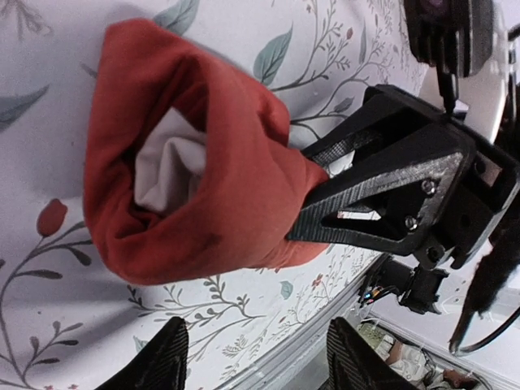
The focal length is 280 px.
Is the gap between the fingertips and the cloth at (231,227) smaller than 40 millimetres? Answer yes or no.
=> No
